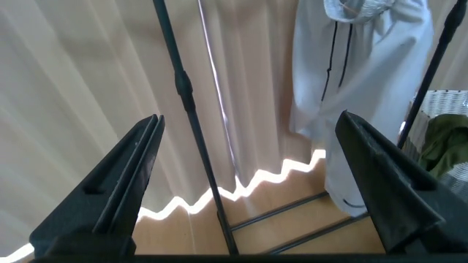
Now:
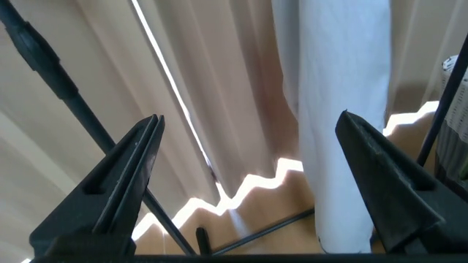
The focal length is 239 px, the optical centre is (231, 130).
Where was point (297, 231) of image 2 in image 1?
[297, 214]
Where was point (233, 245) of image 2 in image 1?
[247, 223]
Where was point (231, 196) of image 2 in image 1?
[245, 186]
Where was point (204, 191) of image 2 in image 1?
[226, 181]
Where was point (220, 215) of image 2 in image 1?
[235, 200]
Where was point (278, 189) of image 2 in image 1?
[282, 183]
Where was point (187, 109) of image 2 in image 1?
[226, 118]
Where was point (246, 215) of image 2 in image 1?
[256, 202]
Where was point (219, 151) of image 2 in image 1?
[243, 149]
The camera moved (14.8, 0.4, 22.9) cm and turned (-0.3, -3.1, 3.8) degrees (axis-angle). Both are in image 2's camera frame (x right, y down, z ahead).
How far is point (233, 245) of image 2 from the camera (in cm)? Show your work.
Same point in image 1: (247, 223)
Lens distortion: small
With the camera's turn undone = (247, 223) rotated by (0.3, 3.1, -3.8) degrees = (266, 220)
Disparity in x = 266 - 233 = 33 px
Pixels from centre = 266 - 231 = 35 px
Depth = (focal length * move right - pixels from centre * move ahead) / disparity = (239 * 14.8 - 35 * 22.9) / 33 = (3537.2 - 801.5) / 33 = 2735.7 / 33 = 82.9 cm
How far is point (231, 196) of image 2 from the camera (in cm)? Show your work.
Same point in image 1: (245, 186)
Lens distortion: small
With the camera's turn undone = (245, 186) rotated by (0.3, 3.1, -3.8) degrees = (262, 183)
Disparity in x = 262 - 231 = 31 px
Pixels from centre = 262 - 231 = 31 px
Depth = (focal length * move right - pixels from centre * move ahead) / disparity = (239 * 14.8 - 31 * 22.9) / 31 = (3537.2 - 709.9) / 31 = 2827.3 / 31 = 91.2 cm
